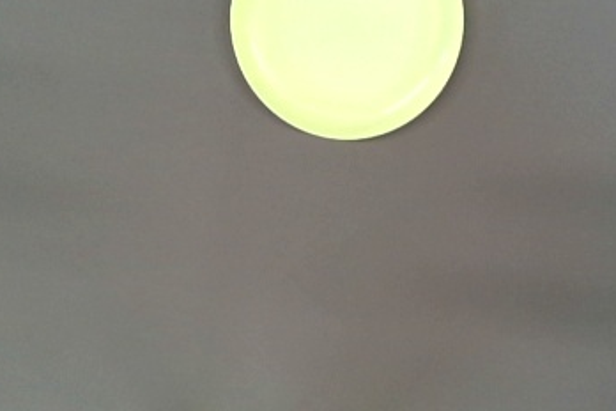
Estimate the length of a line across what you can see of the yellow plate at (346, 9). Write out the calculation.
True size ≈ 18.5 cm
Edges: (231, 19), (462, 19)
Apparent size = 462 - 231 = 231 px
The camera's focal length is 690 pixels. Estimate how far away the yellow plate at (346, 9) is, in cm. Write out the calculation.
Distance from the camera = focal length × true size / apparent size = 690 × 18.5 / 231 = 55.3 cm
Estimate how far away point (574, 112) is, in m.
0.57
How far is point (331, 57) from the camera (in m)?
0.56
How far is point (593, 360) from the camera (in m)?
0.65
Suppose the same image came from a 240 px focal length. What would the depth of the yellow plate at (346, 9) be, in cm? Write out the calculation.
Distance from the camera = focal length × true size / apparent size = 240 × 18.5 / 231 = 19.2 cm
